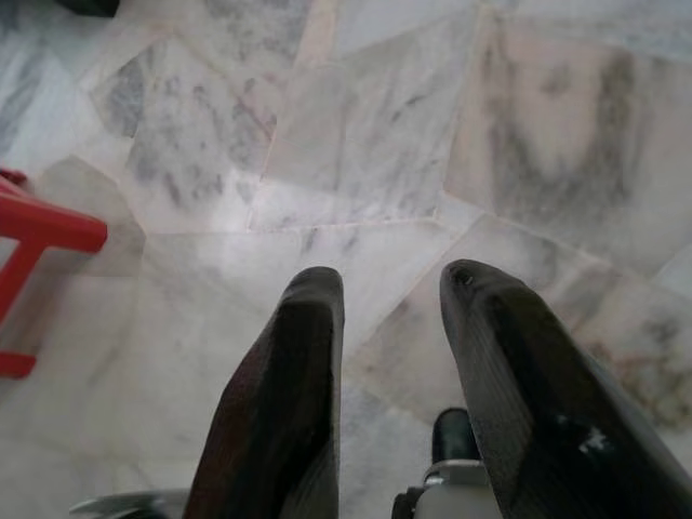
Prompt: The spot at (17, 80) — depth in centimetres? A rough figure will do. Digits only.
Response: 107

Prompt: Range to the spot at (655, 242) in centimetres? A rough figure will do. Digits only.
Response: 60

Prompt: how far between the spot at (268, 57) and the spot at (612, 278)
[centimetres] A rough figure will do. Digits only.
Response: 72

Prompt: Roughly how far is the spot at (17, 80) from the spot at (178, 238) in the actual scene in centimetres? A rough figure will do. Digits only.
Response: 67

